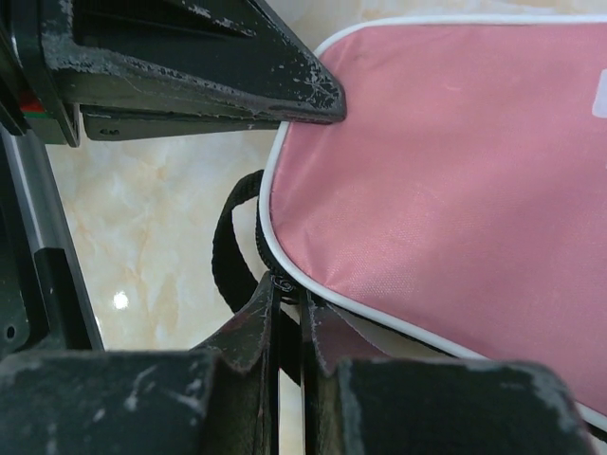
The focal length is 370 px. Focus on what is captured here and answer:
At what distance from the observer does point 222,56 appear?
103 millimetres

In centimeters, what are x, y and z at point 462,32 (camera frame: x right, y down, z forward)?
(5.1, -6.4, 11.8)

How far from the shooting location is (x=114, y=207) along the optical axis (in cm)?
19.7

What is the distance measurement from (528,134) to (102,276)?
0.654 ft

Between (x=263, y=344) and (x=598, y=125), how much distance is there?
0.351 feet

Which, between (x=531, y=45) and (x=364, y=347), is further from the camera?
(x=531, y=45)

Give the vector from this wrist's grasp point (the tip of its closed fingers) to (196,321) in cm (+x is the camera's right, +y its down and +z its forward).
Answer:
(-4.5, 2.2, 2.1)

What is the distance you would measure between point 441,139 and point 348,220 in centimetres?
3.7

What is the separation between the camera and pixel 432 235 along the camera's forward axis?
0.106 metres

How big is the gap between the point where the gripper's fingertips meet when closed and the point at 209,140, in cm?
8.2

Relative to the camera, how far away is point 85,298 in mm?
198

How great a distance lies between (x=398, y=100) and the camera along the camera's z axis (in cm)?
11.9

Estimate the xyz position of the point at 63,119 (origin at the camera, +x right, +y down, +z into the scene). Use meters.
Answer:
(-0.065, -0.030, 0.099)

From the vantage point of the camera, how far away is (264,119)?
0.120 metres

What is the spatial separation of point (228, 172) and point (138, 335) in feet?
0.300

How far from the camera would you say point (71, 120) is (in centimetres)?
10.5

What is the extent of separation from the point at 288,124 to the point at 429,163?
4.7 cm

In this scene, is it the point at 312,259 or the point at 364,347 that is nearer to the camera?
the point at 364,347

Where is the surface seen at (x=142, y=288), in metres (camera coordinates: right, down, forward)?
(-0.080, 0.029, 0.184)

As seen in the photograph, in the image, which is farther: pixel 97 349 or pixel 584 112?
pixel 97 349

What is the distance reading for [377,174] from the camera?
0.115m

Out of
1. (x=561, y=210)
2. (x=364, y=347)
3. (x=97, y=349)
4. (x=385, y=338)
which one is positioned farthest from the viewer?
(x=97, y=349)

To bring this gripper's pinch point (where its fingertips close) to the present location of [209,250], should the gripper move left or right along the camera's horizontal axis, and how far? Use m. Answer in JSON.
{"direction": "left", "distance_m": 0.040}

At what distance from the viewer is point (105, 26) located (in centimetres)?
9.0

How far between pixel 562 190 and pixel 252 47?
0.096m

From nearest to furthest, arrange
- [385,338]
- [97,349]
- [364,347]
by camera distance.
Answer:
[364,347] < [385,338] < [97,349]

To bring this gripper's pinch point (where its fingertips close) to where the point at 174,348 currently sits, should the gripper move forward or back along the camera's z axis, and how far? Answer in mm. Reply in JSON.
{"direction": "forward", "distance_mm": 24}
